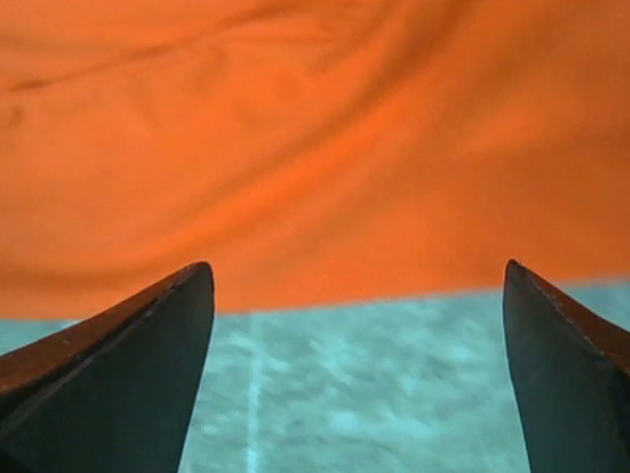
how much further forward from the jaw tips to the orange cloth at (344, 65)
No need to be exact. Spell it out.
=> ten centimetres
